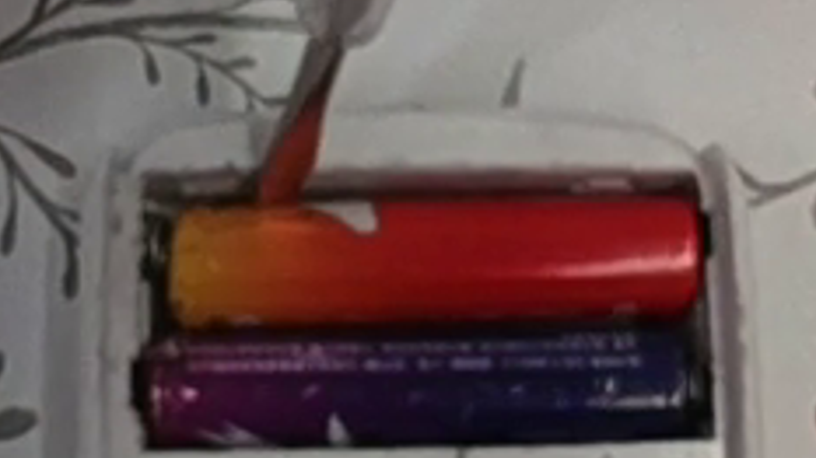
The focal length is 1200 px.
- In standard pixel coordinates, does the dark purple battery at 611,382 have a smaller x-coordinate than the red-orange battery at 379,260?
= no
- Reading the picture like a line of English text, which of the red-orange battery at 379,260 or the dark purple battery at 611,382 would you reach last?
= the dark purple battery
